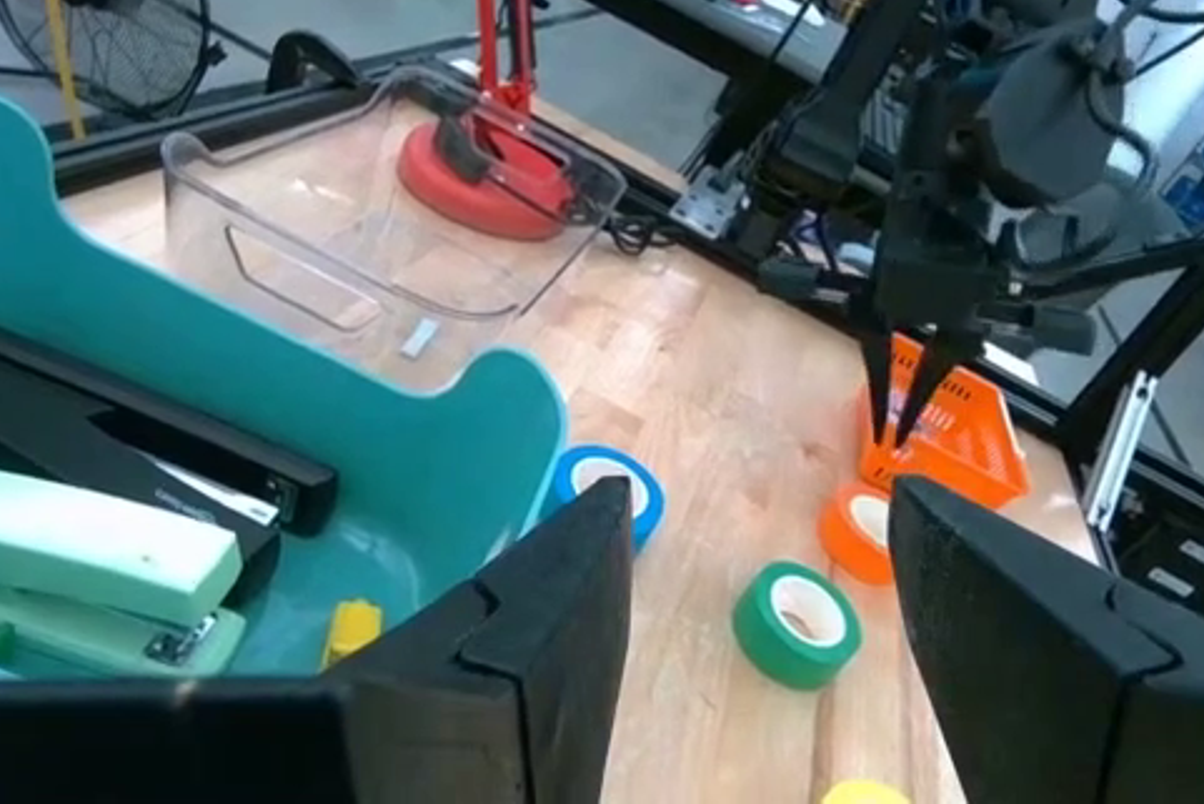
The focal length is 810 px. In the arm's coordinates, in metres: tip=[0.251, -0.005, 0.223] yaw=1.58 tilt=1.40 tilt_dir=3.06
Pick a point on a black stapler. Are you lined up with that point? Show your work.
Black stapler: pixel (113, 434)
Spot straight below the gripper: below the picture
Offset right in the picture ≈ -0.161 m
Offset up in the picture ≈ 0.172 m
Picture right, in the arm's axes = (cos(yaw), sin(yaw)) = (cos(1.58), sin(1.58)) = (-0.009, 1.000)
Picture up, in the arm's axes = (-sin(yaw), cos(yaw)) = (-1.000, -0.009)
Move = offset right * picture right + offset up * picture up = -0.161 * (-0.009, 1.000) + 0.172 * (-1.000, -0.009) = (-0.171, -0.163) m
Goal = tip + move = (0.251, -0.005) + (-0.171, -0.163) = (0.080, -0.168) m
Length of the move = sqrt((-0.171)^2 + (-0.163)^2) = 0.236 m
Lined up (within 0.02 m)? 0.236 >= 0.02, so no
